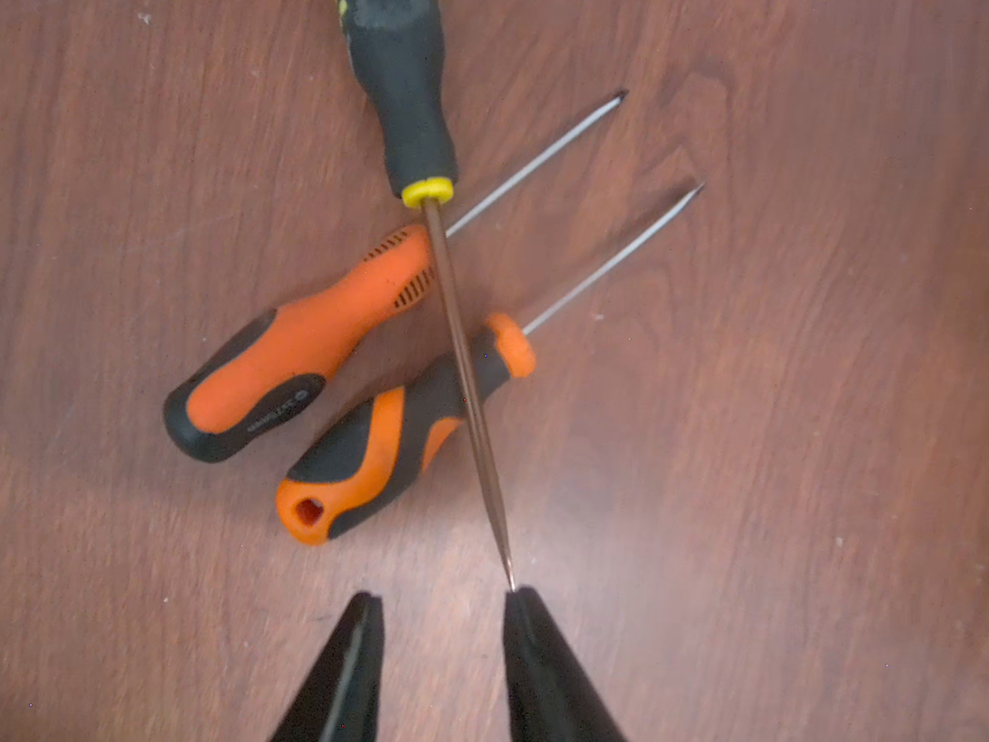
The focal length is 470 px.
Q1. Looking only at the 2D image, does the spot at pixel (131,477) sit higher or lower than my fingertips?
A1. Higher.

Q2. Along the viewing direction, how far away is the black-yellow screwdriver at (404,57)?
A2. Approximately 11.1 centimeters.

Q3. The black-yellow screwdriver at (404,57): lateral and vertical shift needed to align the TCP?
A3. Left 1.0 centimeters, up 9.4 centimeters.

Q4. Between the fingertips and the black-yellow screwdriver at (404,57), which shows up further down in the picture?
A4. The fingertips.

